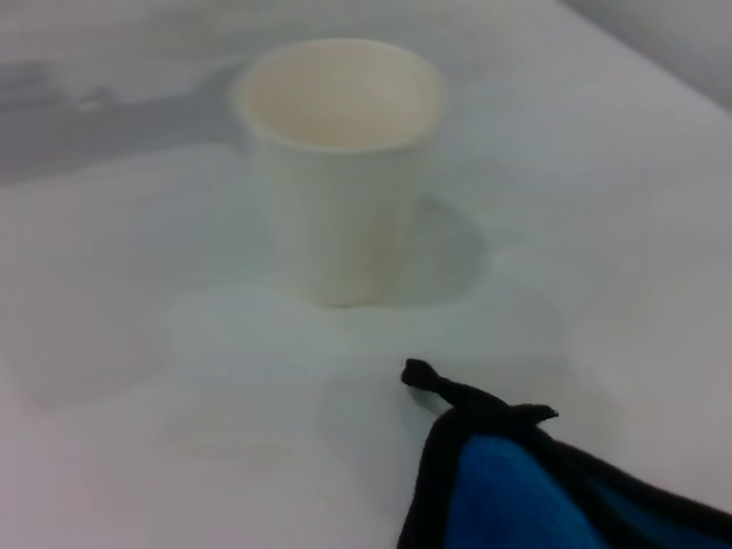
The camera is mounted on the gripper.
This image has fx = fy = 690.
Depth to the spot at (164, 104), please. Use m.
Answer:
0.340 m
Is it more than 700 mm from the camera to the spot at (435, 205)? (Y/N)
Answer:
N
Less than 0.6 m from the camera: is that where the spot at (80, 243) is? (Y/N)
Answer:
Y
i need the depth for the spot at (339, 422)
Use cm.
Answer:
21.5 cm
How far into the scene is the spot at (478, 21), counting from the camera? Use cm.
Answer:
41.3 cm
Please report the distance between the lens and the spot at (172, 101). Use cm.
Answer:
34.2 cm
